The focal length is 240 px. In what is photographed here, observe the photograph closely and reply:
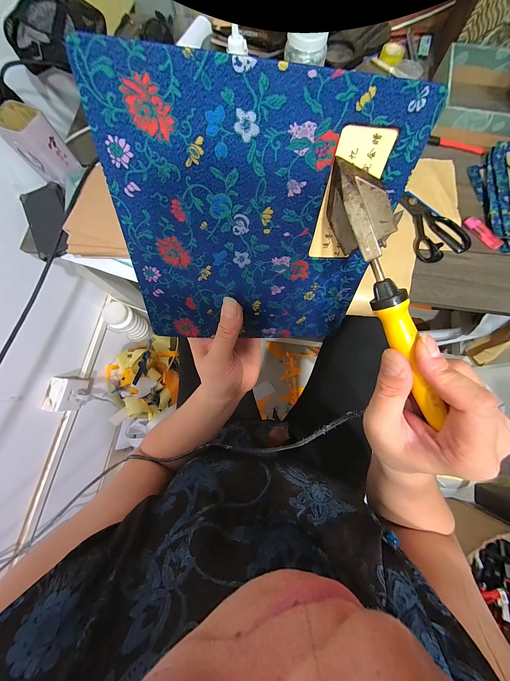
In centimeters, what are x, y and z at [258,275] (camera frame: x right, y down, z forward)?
(0.3, -5.0, 18.8)

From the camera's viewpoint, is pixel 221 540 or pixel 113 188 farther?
pixel 221 540

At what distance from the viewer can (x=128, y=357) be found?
0.838 m

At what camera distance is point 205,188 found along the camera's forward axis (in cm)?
14.3

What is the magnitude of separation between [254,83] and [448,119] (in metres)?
0.617

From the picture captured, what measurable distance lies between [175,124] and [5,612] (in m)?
0.307

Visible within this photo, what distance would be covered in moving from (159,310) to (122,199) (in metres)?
0.087

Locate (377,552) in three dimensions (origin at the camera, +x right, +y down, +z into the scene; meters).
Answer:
(0.103, 0.177, 0.202)

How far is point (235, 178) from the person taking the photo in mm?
140

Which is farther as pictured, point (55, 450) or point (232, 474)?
point (55, 450)

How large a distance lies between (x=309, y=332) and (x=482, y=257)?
0.445m

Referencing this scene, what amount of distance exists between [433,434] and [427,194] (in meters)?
0.549

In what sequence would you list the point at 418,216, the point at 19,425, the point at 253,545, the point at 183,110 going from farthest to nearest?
the point at 19,425
the point at 418,216
the point at 253,545
the point at 183,110

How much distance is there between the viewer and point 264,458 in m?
0.314

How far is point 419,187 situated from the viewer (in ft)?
1.646

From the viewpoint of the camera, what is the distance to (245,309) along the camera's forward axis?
21.2cm

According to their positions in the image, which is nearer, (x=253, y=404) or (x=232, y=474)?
(x=232, y=474)

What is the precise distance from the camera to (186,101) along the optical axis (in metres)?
0.116

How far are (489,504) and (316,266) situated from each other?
1403 millimetres

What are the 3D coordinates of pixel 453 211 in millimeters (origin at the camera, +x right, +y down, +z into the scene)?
(390, -254, 475)

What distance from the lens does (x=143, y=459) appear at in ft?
1.091

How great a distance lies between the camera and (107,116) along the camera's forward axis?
119 millimetres

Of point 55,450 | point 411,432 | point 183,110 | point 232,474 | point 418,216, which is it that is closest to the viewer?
point 183,110
